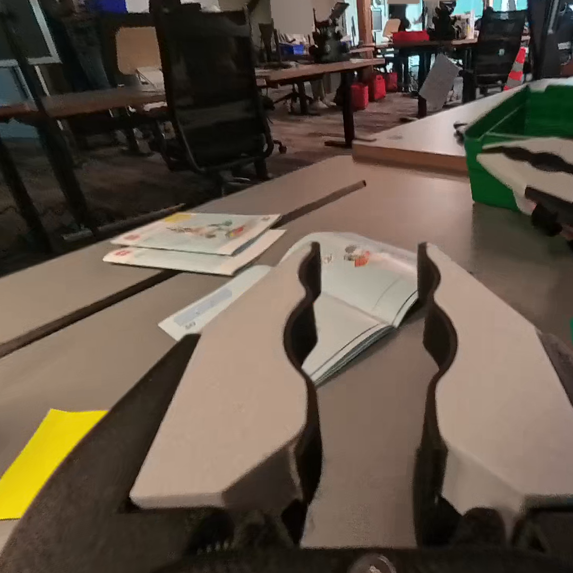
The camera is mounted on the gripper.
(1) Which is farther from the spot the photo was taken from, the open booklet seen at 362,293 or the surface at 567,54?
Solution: It's the surface at 567,54.
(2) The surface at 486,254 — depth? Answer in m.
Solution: Looks like 0.428 m.
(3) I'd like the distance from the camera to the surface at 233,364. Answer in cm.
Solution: About 9.0 cm from the camera.
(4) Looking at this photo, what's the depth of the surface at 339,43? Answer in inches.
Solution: 131.7 in.
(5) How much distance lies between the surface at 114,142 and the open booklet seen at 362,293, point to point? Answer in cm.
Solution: Roughly 522.5 cm.
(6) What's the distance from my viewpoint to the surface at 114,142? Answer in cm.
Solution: 504.1 cm or so.
